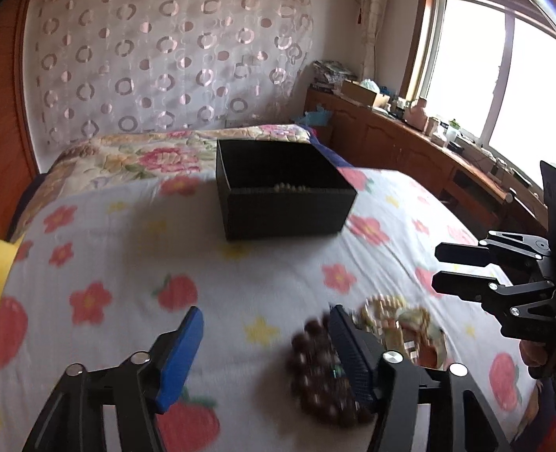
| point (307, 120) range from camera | 6 ft. |
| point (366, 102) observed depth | 5 ft. |
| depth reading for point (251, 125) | 7 ft. |
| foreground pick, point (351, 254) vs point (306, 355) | Point (306, 355). |
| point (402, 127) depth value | 4 ft. |
